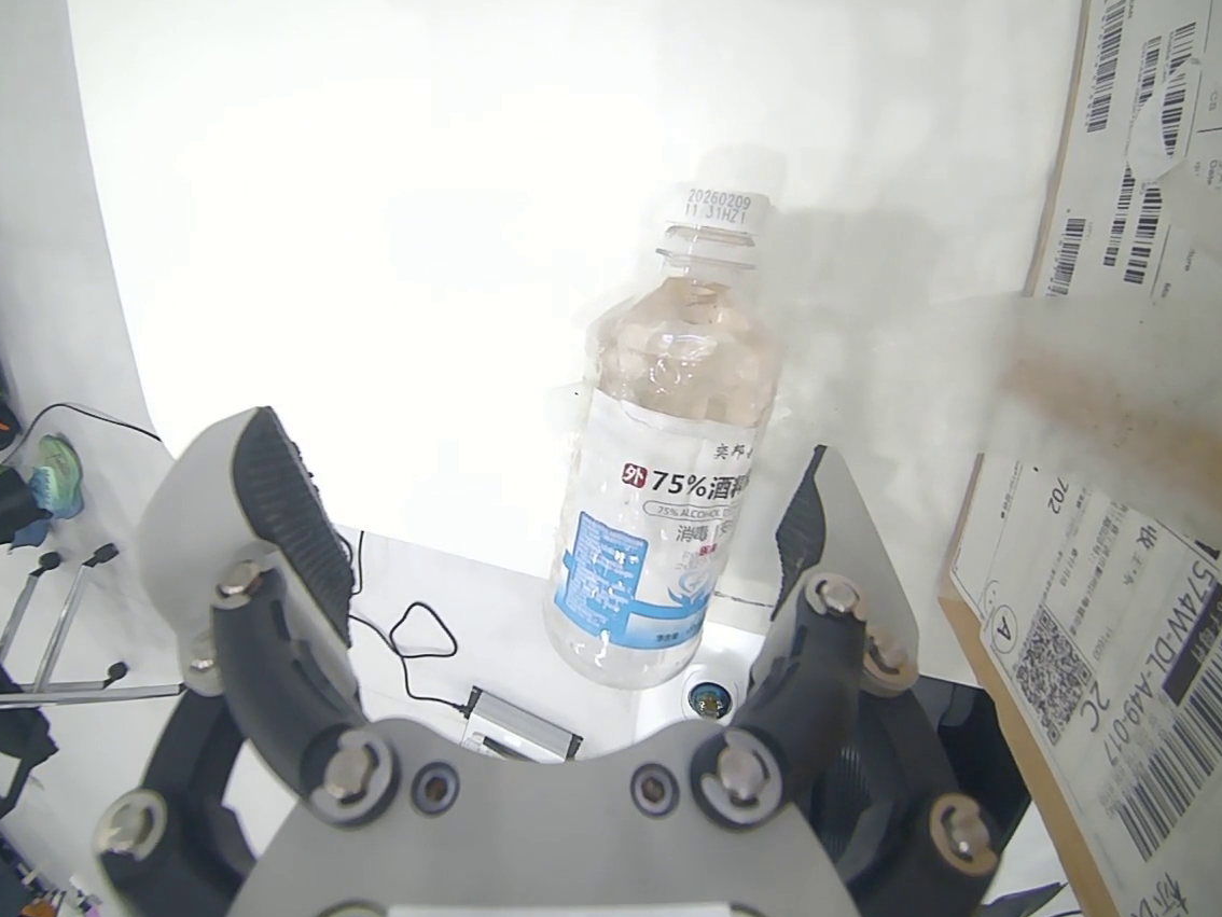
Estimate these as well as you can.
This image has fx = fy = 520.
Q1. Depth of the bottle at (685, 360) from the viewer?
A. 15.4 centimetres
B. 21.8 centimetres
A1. A

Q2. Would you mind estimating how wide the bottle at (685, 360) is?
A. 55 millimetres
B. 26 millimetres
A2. A

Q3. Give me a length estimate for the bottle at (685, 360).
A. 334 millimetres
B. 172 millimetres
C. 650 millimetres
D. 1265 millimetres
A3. B

